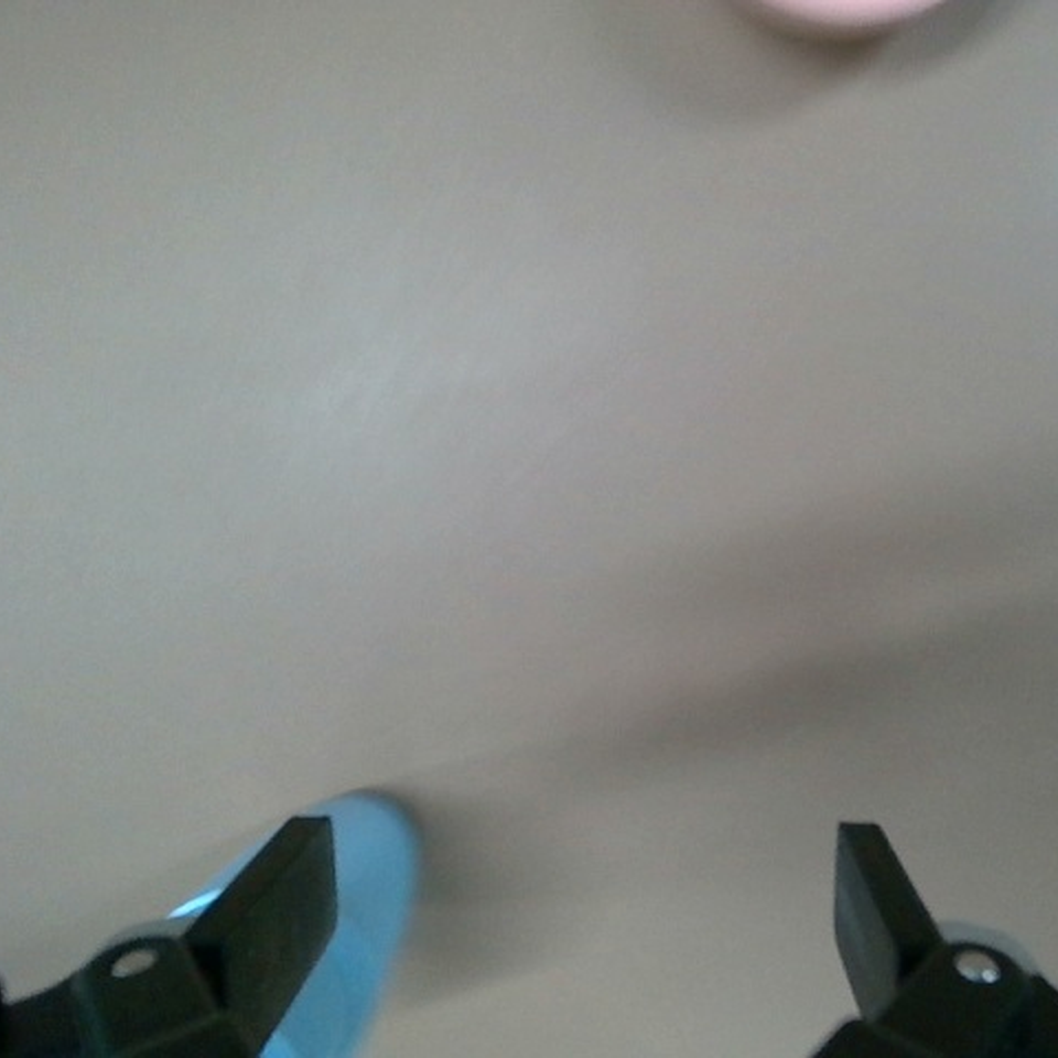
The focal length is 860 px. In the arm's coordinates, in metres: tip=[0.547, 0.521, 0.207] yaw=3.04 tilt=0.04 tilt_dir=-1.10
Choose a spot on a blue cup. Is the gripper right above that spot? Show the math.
Blue cup: pixel (362, 909)
Where the gripper would land: (630, 629)
Error right in the picture ≈ -0.101 m
Error up in the picture ≈ -0.096 m
Picture right, in the arm's axes = (cos(yaw), sin(yaw)) = (cos(3.04), sin(3.04)) = (-0.995, 0.101)
Picture up, in the arm's axes = (-sin(yaw), cos(yaw)) = (-0.101, -0.995)
Move = error right · picture right + error up · picture up = -0.101 · (-0.995, 0.101) + (-0.096) · (-0.101, -0.995) = (0.110, 0.085) m
Target = tip + move = (0.547, 0.521) + (0.110, 0.085) = (0.657, 0.606) m
Distance to move = √(0.110² + 0.085²) = 0.139 m
Lined up (within 0.02 m)? 0.139 ≥ 0.02, so no
